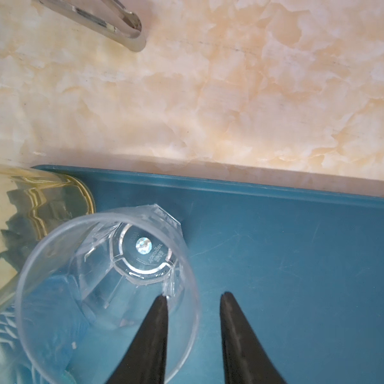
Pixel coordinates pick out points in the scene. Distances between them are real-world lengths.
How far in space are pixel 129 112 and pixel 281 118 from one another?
12.9cm

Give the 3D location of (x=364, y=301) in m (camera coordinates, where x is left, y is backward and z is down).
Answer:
(-0.155, -0.198, 0.092)

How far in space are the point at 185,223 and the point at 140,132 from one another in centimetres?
8.2

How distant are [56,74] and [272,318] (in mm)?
272

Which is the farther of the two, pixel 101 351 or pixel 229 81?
pixel 101 351

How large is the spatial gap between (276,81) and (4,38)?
0.227 meters

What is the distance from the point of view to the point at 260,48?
0.173m

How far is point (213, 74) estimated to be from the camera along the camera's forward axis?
0.577 feet

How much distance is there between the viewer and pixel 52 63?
0.572 feet

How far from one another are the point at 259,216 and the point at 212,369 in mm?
139

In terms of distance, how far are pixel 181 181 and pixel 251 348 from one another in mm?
129

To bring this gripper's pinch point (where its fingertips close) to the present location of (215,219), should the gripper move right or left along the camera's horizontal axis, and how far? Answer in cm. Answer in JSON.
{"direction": "right", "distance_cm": 2.1}

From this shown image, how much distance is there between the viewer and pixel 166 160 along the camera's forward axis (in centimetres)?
18.5

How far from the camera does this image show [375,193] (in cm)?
18.9

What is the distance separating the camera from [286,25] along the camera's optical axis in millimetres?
171

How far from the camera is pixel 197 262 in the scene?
0.626 ft

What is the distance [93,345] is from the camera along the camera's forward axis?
20.1 centimetres

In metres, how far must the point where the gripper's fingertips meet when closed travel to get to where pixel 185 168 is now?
0.111

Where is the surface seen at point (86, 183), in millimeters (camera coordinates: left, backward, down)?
(89, -181, -7)

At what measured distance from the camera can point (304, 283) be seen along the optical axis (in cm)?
19.5

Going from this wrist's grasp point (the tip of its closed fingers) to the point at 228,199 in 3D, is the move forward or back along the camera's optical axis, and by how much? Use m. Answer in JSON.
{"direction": "forward", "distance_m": 0.088}

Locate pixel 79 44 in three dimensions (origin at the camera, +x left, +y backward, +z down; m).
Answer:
(0.093, -0.172, -0.113)

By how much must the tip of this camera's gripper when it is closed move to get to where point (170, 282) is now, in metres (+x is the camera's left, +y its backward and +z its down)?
(0.018, -0.091, 0.026)

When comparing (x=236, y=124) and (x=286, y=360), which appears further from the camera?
(x=286, y=360)

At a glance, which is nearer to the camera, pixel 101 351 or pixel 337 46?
pixel 337 46
